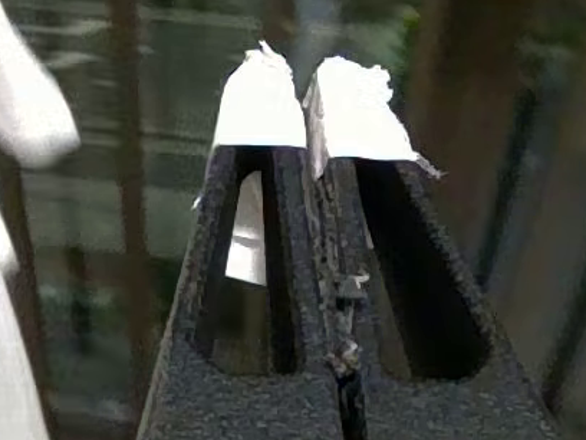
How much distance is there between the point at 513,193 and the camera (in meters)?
0.976

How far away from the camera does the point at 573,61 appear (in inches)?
33.04

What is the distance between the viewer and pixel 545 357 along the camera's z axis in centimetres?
115.2

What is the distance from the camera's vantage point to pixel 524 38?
0.826 meters

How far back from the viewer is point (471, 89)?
86.8cm

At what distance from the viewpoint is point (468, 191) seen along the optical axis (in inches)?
38.35

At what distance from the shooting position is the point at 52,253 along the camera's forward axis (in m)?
1.186
